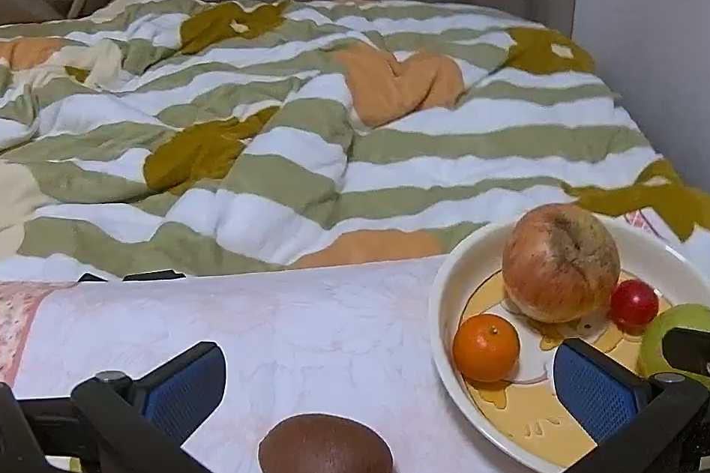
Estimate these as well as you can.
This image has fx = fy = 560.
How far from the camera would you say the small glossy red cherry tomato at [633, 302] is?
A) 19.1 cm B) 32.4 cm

B)

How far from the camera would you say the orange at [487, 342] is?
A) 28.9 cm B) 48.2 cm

A)

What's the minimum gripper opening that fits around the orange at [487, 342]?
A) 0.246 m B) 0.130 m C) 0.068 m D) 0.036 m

D)

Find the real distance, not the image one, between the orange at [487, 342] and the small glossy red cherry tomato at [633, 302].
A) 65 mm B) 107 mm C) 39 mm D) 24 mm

B)

